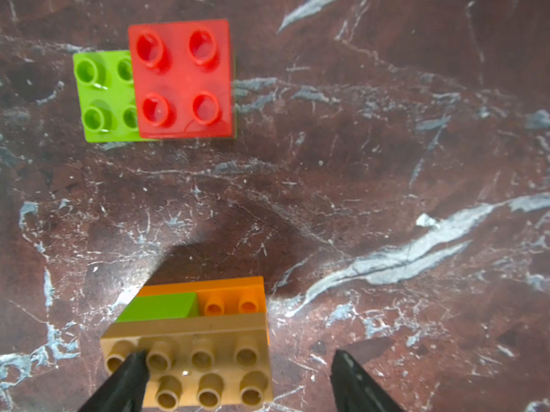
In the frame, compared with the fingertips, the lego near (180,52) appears higher.
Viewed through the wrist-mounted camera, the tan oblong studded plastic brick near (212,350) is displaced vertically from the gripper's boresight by 0.3 in up.
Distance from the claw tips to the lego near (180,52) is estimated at 4.0 in.
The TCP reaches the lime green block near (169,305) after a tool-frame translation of 1.2 in to the left, 0.3 in up and 0.8 in forward.
